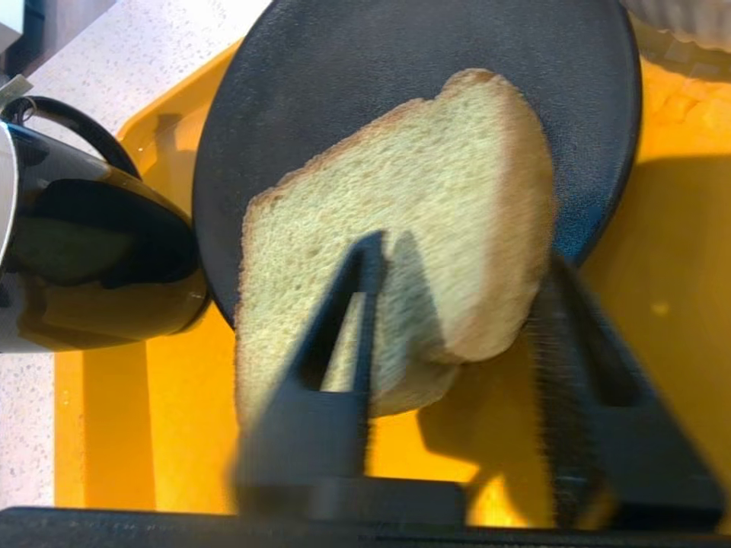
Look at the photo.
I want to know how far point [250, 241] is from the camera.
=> The camera is 19.3 centimeters from point [250, 241].
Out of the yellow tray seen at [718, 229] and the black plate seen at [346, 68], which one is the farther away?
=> The black plate, it's more distant.
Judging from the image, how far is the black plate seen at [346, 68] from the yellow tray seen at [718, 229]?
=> approx 15.8 centimeters
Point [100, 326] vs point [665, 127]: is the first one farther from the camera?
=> Yes.
